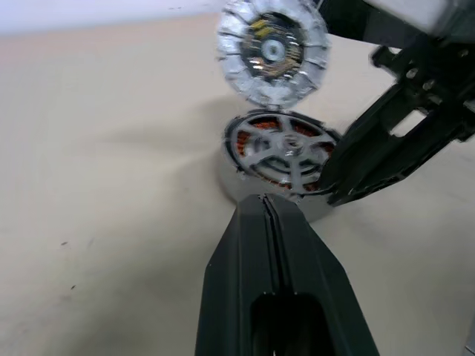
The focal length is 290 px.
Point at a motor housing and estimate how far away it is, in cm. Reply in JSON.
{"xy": [245, 181], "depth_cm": 16.5}
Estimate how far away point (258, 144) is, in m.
0.191
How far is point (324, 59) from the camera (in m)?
0.189
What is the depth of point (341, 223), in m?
0.186
